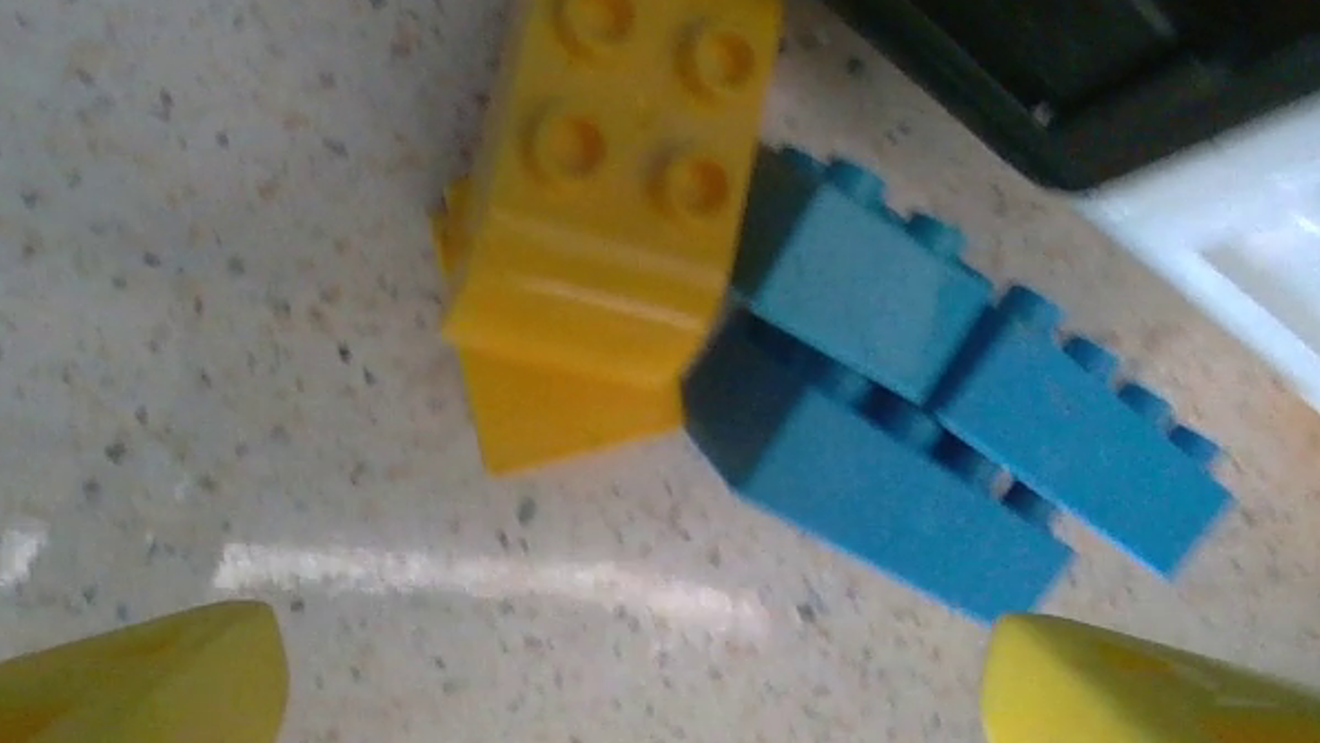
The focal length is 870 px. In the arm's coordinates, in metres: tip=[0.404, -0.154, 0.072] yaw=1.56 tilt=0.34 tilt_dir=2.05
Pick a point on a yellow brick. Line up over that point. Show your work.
Yellow brick: at (615, 174)
Going straight down, the gripper lands at: (550, 482)
Error right in the image ≈ 0.005 m
Error up in the image ≈ 0.049 m
Image right, in the arm's axes = (cos(yaw), sin(yaw)) = (cos(1.56), sin(1.56)) = (0.011, 1.000)
Image up, in the arm's axes = (-sin(yaw), cos(yaw)) = (-1.000, 0.011)
Move = error right × image right + error up × image up = 0.005 × (0.011, 1.000) + 0.049 × (-1.000, 0.011) = (-0.049, 0.006) m
Target = tip + move = (0.404, -0.154) + (-0.049, 0.006) = (0.355, -0.148) m
Distance to move = √((-0.049)² + 0.006²) = 0.049 m
Lined up already (within 0.02 m)? 0.049 ≥ 0.02, so no
